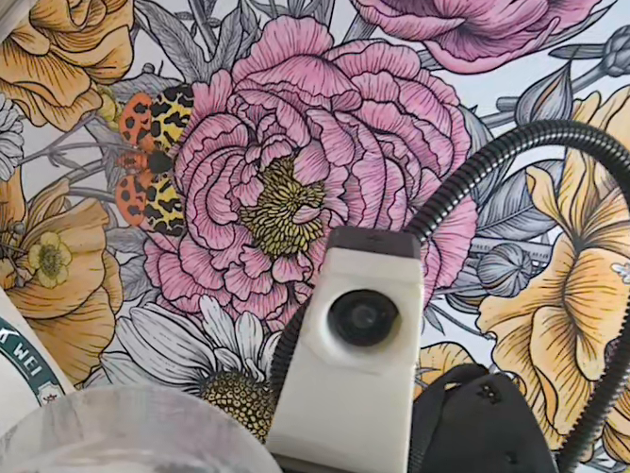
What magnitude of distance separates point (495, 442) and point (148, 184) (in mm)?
523

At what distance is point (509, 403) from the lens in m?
0.311

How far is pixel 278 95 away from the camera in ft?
2.355

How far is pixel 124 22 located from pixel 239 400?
0.425 metres

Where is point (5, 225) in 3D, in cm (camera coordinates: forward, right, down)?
(73.0, -38.2, -1.9)

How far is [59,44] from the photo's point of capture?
707 mm

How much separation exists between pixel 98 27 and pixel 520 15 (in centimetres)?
41.9

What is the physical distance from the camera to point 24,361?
54.8 cm

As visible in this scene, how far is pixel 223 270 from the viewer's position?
74.0 centimetres

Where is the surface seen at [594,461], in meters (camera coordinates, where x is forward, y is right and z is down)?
(0.766, 0.282, 0.229)

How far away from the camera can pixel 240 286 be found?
742 millimetres

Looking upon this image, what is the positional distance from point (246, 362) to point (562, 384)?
12.93 inches

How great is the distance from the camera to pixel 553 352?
0.754m

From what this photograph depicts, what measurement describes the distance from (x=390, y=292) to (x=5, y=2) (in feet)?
2.155

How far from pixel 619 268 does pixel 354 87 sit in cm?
30.9

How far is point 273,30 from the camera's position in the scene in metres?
0.709

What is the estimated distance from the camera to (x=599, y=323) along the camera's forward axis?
0.749 meters

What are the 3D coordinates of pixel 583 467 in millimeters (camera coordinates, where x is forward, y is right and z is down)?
(767, 272, 237)
